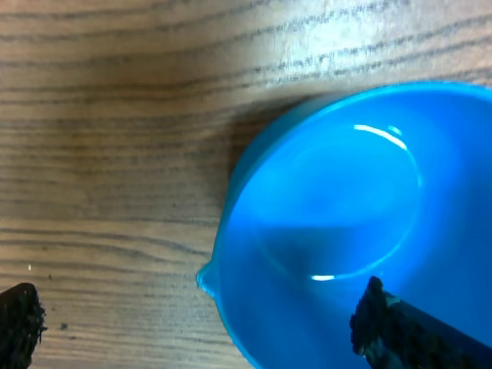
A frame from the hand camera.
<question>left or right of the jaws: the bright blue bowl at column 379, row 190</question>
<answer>right</answer>
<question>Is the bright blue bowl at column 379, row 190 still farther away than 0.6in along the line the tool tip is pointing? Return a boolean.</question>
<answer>True</answer>
